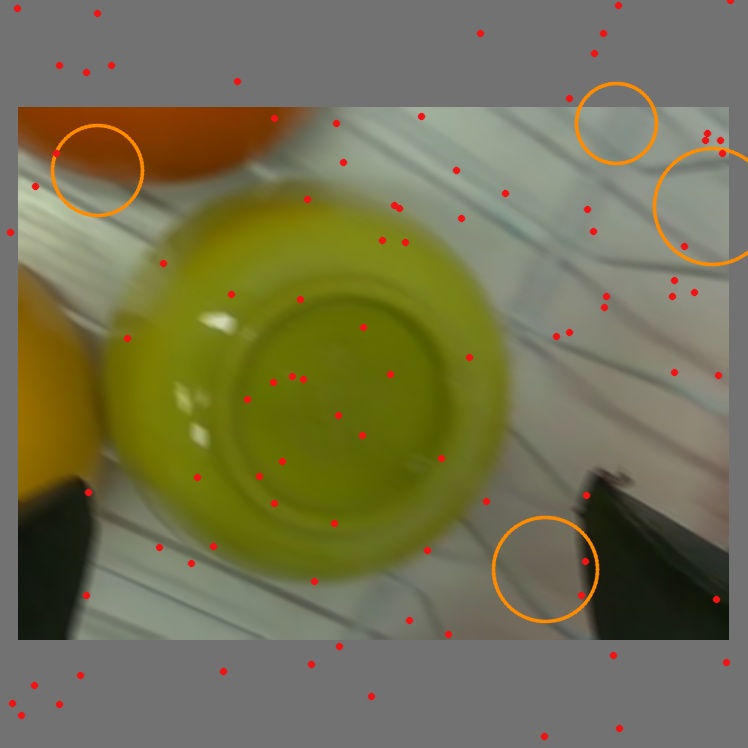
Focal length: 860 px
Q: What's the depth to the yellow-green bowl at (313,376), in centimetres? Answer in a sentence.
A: The camera is 19.3 centimeters from the yellow-green bowl at (313,376).
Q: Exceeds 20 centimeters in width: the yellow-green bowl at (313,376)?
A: No
